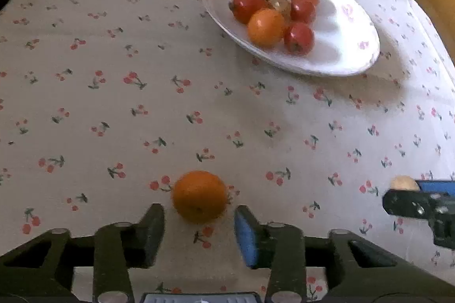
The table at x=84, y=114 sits 206 millimeters from the camera.
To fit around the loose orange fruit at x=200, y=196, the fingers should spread 31 millimeters.
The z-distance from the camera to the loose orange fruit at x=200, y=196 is 154 millimeters.
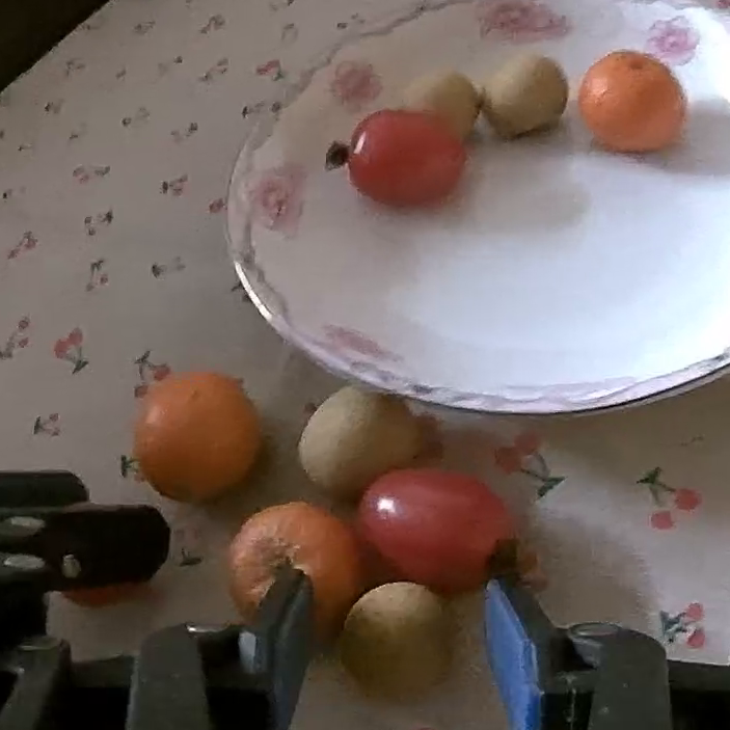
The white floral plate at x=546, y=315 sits 212 millimeters from the camera.
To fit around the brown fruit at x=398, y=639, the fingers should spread 26 millimeters.
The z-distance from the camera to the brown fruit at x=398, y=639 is 160 millimeters.
